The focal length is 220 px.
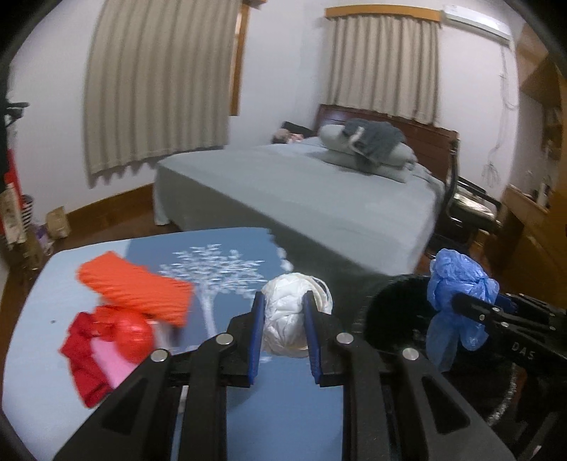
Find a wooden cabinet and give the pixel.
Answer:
[532,227]

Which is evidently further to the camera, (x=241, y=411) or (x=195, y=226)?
(x=195, y=226)

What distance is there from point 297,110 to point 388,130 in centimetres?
194.4

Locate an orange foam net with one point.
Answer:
(134, 287)

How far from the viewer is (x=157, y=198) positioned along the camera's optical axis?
1455mm

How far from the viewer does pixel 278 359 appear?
0.24 meters

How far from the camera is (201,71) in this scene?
154.3cm

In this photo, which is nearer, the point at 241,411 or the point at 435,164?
the point at 241,411

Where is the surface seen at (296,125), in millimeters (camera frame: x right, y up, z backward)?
(181, 1637, -2745)

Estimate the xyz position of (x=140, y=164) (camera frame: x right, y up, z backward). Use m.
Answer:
(-1.345, 0.731, -1.636)

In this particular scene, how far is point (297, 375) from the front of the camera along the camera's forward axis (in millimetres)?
220

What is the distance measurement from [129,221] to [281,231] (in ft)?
5.19

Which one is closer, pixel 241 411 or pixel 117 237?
pixel 241 411

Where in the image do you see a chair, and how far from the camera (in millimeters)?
[467, 209], 1107 millimeters

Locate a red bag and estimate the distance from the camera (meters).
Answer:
(130, 333), 0.157 meters

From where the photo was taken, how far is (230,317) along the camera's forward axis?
28.6cm

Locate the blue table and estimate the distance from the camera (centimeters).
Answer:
[290, 418], 17.3 centimeters

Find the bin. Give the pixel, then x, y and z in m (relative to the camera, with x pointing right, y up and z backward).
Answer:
(393, 318), at (0.203, -0.142, -0.346)

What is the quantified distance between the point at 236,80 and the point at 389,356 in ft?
8.92

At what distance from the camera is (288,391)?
0.20 meters

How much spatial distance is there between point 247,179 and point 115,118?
1.47m

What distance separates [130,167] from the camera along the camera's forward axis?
1.57 metres

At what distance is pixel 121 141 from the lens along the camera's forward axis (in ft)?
4.40
